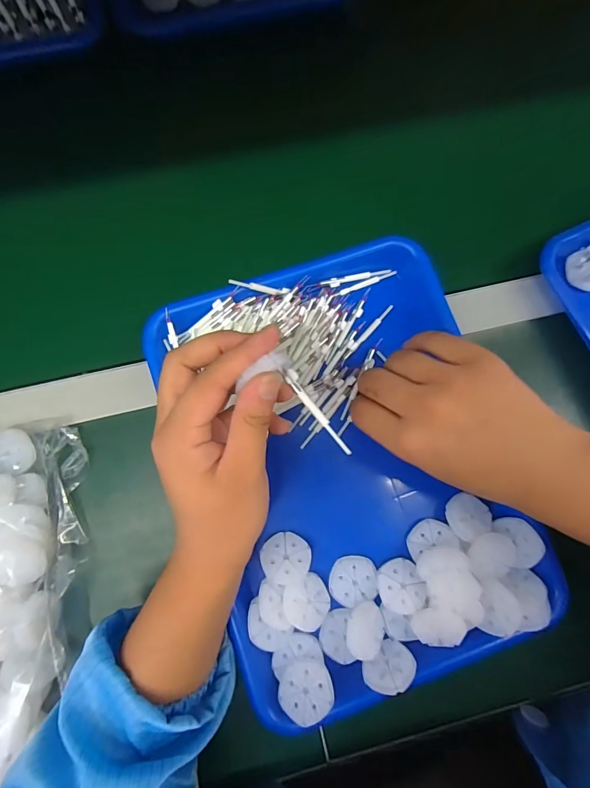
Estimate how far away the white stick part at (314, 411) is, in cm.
22.8
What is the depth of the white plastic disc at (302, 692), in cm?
27.8
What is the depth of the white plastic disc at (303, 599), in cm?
29.2
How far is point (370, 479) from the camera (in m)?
0.29
